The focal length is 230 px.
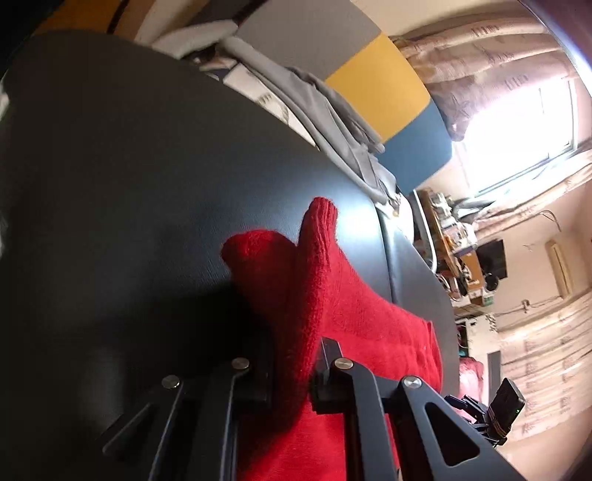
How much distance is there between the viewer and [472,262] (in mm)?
1881

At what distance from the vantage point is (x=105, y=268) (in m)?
0.12

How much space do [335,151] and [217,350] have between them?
2.208ft

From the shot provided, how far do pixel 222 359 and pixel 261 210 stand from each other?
0.15 m

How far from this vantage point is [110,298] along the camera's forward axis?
11.2 cm

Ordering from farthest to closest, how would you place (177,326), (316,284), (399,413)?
(177,326)
(316,284)
(399,413)

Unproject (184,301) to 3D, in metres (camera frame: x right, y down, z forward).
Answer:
(-0.076, 0.031, 0.150)

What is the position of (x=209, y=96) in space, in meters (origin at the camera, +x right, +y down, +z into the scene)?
(-0.110, -0.220, 0.239)

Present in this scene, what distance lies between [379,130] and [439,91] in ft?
1.38

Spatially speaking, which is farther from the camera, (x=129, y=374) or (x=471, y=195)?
(x=471, y=195)

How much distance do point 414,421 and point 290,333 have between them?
0.06 meters

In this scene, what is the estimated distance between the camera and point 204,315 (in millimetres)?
156

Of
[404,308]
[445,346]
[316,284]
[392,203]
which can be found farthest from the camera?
[392,203]

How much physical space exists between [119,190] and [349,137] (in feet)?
2.55

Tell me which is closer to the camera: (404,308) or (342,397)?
(342,397)

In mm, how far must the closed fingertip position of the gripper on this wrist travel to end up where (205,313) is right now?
69

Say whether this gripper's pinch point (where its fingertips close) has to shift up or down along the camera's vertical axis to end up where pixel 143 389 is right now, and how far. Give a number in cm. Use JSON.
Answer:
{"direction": "down", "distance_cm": 5.0}

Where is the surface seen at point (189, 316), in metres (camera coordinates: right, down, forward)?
(-0.072, 0.041, 0.149)

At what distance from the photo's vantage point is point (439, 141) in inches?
33.56

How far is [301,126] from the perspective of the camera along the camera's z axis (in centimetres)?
57.0

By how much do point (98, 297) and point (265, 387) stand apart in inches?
4.79

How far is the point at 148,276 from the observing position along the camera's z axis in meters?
0.14

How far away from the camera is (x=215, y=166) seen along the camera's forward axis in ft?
0.69

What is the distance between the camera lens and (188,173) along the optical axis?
0.609ft

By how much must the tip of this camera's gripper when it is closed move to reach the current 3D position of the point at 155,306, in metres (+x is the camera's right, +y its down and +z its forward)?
(-0.092, -0.002, 0.003)

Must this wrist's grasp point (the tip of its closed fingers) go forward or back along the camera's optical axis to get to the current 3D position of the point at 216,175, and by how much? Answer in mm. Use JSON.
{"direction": "forward", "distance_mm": 77}
